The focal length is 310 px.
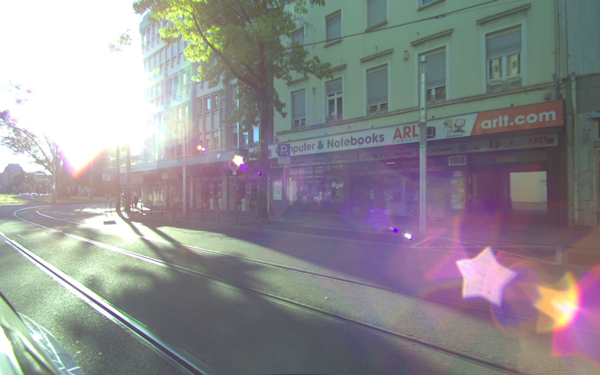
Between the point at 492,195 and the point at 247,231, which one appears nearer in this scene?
the point at 247,231

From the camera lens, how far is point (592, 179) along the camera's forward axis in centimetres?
1009

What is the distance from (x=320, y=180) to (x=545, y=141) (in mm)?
10432

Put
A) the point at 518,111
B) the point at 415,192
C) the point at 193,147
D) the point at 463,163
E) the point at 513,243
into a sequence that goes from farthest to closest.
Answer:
the point at 193,147, the point at 415,192, the point at 463,163, the point at 518,111, the point at 513,243

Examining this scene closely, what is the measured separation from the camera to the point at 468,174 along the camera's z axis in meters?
12.4

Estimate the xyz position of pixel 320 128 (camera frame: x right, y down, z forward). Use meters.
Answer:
(1.39, -3.13, 17.40)

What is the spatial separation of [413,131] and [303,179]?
7542 mm

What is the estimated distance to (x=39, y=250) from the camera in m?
7.50

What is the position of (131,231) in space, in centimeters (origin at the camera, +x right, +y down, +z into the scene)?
(-600, 160, 1142)

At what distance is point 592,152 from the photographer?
397 inches

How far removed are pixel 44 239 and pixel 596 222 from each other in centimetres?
1724

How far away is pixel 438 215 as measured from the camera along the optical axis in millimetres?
13171

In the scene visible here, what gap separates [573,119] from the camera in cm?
1032

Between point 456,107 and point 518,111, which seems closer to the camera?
point 518,111

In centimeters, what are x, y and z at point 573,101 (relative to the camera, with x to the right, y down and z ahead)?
(911, -269, 1020)

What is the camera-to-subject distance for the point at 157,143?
3137 cm

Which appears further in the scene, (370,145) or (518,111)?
(370,145)

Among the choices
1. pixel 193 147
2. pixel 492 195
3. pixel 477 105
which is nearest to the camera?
pixel 477 105

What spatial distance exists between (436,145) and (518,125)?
2.82 m

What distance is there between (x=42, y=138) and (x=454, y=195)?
63.8m

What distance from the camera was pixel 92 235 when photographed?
10.2m

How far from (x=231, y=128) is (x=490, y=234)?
61.7ft

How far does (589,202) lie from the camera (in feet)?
33.3
